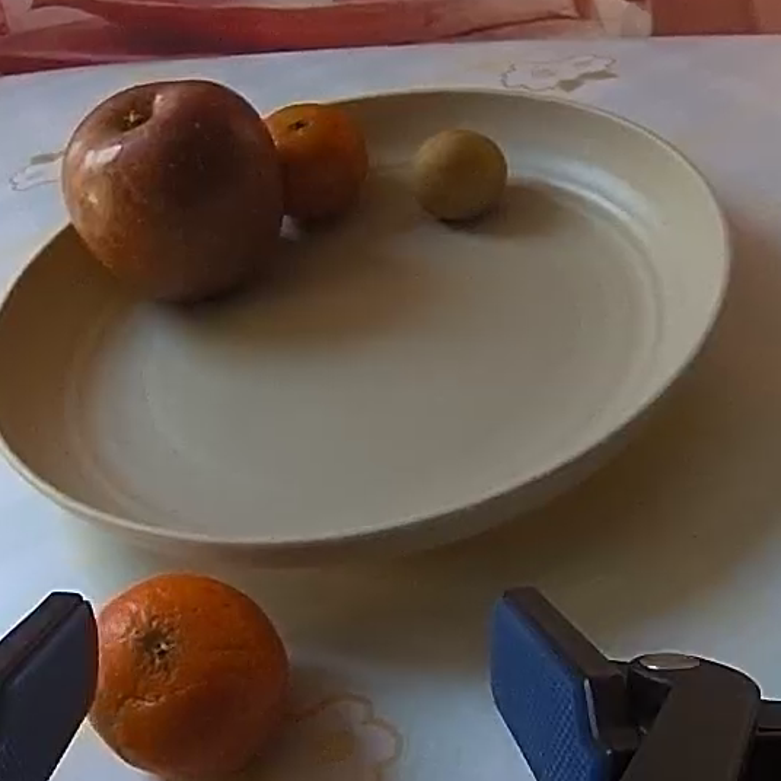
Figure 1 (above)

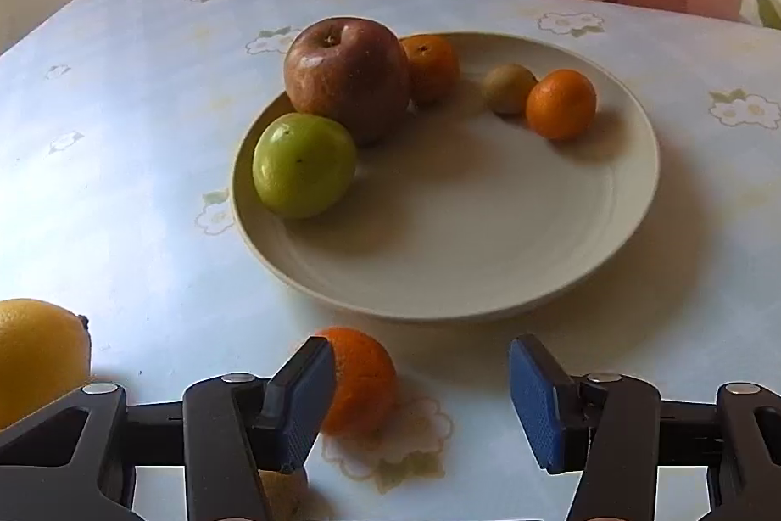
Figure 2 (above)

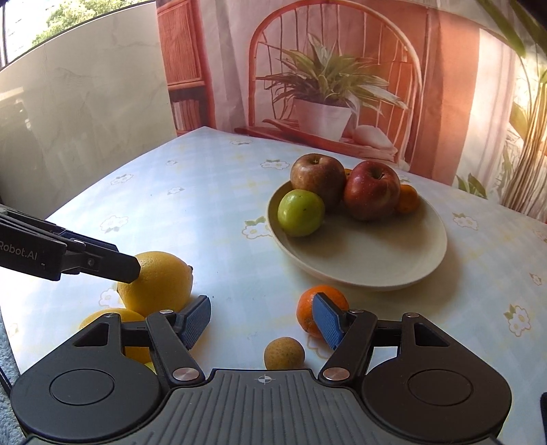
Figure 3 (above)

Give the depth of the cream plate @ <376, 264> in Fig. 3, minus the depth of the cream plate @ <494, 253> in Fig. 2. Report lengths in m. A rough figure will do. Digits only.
-0.04
